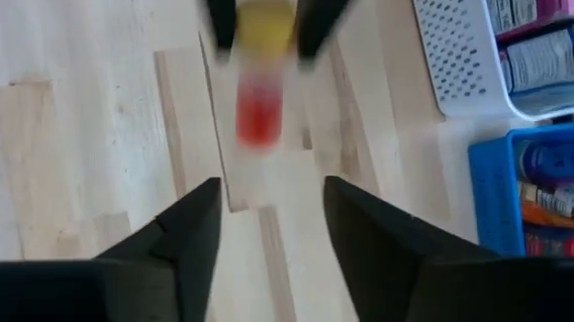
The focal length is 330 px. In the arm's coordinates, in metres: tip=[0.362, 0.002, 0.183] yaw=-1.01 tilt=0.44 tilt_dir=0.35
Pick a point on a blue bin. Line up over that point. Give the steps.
Blue bin: pixel (491, 159)
Spot straight below the gripper: (240, 174)
Offset right in the picture: about 0.232 m
Offset up in the picture: about 0.014 m
Picture right, in the arm's axes = (cos(yaw), sin(yaw)) = (cos(-1.01), sin(-1.01)) = (0.532, -0.847)
Picture up, in the arm's axes = (-sin(yaw), cos(yaw)) = (0.847, 0.532)
Move = offset right * picture right + offset up * picture up = 0.232 * (0.532, -0.847) + 0.014 * (0.847, 0.532) = (0.135, -0.189) m
Target = tip + move = (0.362, 0.002) + (0.135, -0.189) = (0.497, -0.187) m
Length of the move = sqrt(0.135^2 + (-0.189)^2) = 0.232 m
Already lined up (within 0.02 m)? 0.232 >= 0.02, so no
